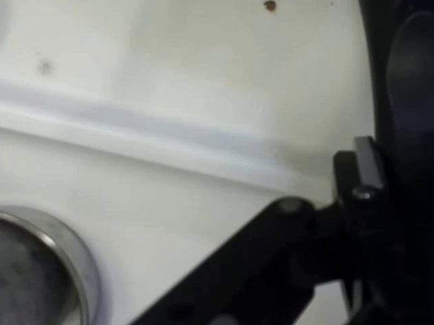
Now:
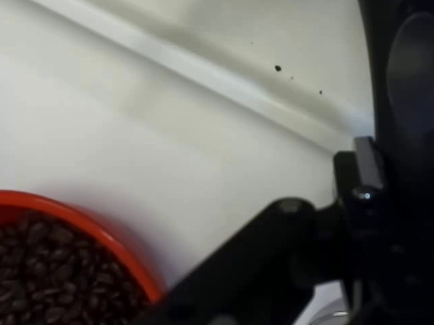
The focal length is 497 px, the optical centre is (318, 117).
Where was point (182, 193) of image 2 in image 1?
out of view
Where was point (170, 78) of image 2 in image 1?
hidden
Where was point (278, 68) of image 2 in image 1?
out of view
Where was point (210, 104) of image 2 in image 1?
hidden
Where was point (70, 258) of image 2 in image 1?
out of view
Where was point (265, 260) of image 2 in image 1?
on the gripper
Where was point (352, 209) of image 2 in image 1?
on the gripper
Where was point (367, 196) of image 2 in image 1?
on the gripper
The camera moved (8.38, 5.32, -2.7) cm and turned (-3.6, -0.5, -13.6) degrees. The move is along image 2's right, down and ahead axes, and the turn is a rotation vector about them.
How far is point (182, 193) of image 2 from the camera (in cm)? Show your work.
Same point in image 1: out of view, so can't triangulate
Depth by eye ≈ 27.4 cm
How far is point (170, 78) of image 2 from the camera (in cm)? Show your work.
Same point in image 1: hidden, so can't triangulate
Depth by eye ≈ 26.2 cm
